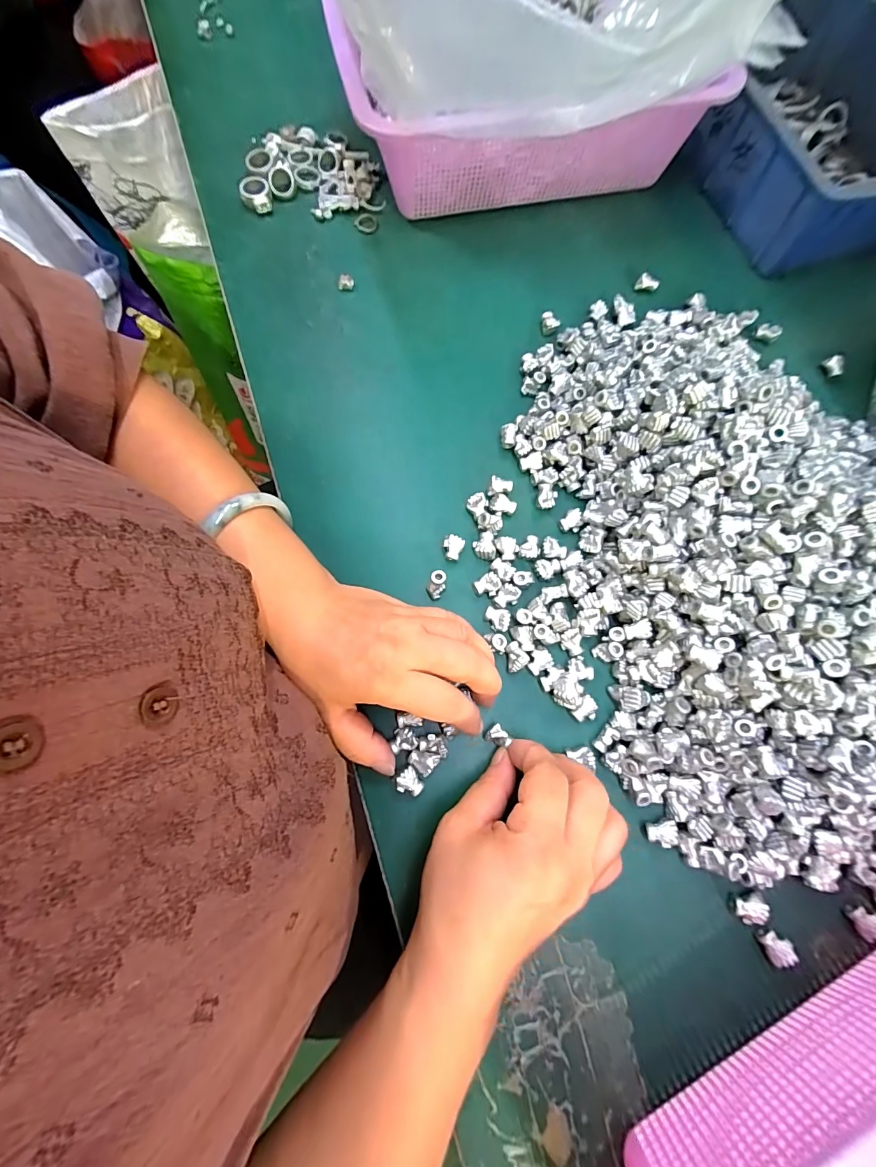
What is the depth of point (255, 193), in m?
0.366
